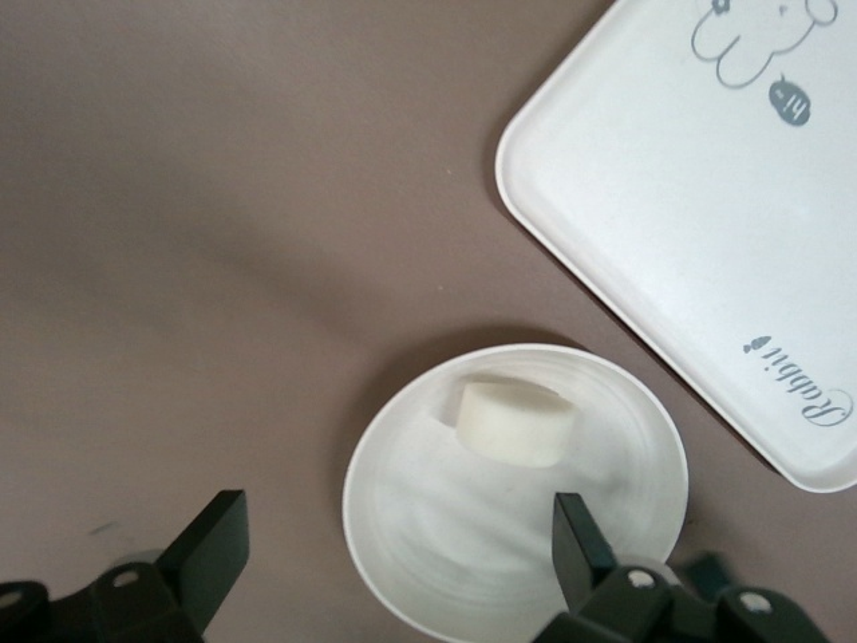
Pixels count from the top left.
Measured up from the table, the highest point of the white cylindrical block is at 19 mm.
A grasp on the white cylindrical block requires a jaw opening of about 46 mm.
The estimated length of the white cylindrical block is 66 mm.
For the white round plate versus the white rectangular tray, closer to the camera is the white rectangular tray.
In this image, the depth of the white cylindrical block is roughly 288 mm.
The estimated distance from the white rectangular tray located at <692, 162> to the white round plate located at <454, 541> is 258 mm.
